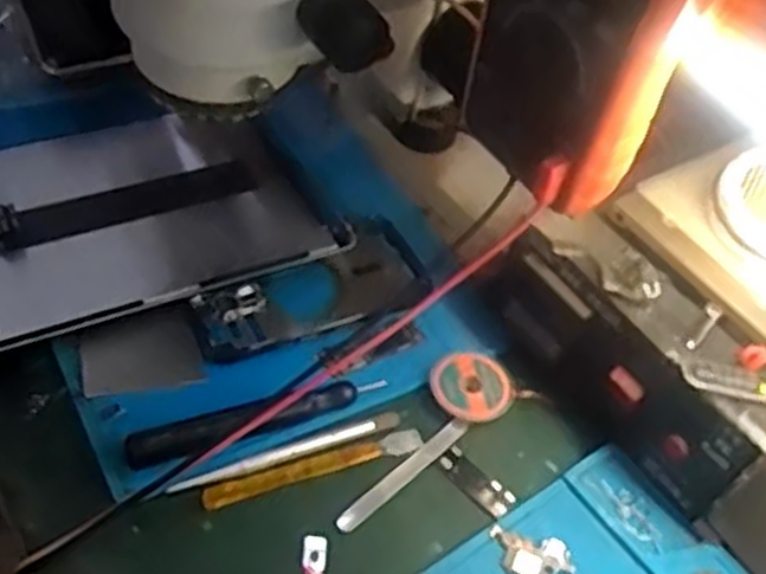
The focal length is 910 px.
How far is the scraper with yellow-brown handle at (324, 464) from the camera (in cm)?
46.8
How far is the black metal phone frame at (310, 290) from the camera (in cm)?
54.2
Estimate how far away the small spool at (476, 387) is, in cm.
50.4
